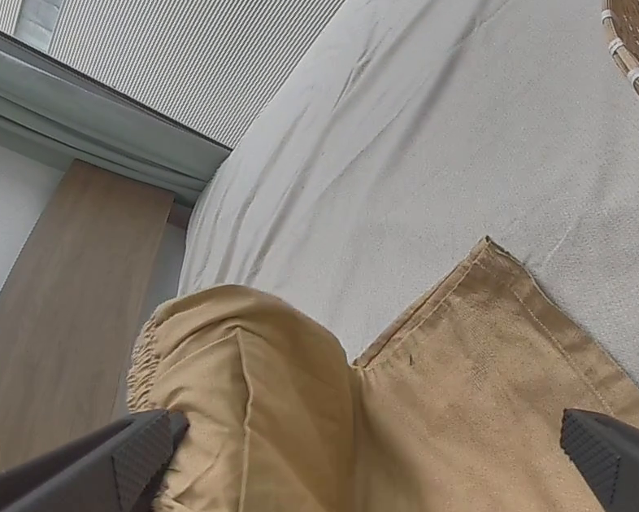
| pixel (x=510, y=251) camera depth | 31.2 centimeters |
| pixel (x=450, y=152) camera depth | 41.4 centimeters |
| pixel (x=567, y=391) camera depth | 23.7 centimeters |
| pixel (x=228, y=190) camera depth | 118.8 centimeters |
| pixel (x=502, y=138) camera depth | 35.6 centimeters |
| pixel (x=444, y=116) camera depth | 44.3 centimeters |
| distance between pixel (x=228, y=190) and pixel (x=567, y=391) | 107.4 centimeters |
